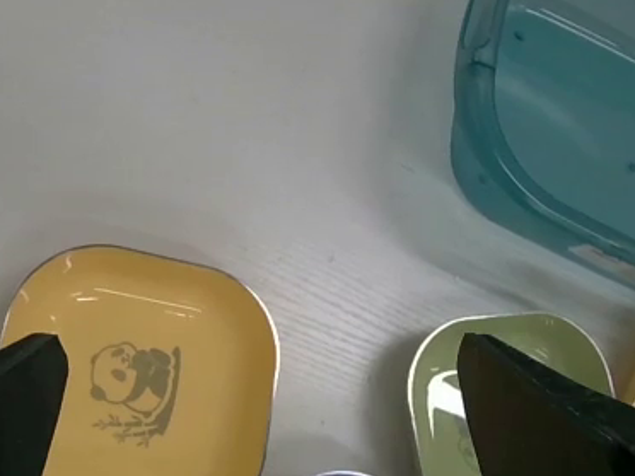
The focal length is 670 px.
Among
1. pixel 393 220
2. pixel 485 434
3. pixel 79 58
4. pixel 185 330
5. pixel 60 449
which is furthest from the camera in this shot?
pixel 393 220

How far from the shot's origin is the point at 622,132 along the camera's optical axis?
54.1 cm

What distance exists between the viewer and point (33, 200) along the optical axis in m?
0.377

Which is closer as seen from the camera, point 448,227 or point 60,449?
point 60,449

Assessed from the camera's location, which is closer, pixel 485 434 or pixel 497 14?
pixel 485 434

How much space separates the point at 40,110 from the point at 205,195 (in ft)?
0.361

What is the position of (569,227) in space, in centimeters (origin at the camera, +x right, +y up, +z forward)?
(14.9, 0.6, 40.5)

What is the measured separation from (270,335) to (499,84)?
27.3cm

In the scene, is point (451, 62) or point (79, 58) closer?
point (79, 58)

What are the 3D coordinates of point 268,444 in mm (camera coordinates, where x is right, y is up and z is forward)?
(-28, -119, 379)

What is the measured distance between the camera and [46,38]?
0.409 m

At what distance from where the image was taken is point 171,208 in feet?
1.320

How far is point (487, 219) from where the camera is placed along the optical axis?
0.474 meters

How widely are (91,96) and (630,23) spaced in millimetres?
441

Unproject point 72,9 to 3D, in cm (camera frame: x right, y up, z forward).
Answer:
(-15.5, 14.4, 41.9)

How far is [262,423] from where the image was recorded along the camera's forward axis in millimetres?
360

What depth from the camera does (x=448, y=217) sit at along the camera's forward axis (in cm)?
46.5

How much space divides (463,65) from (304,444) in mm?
247

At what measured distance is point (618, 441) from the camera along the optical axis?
85 mm

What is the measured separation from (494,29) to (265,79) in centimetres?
14.7

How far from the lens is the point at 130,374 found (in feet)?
1.194

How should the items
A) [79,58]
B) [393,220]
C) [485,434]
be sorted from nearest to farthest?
[485,434] < [79,58] < [393,220]

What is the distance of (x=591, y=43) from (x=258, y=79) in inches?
11.28
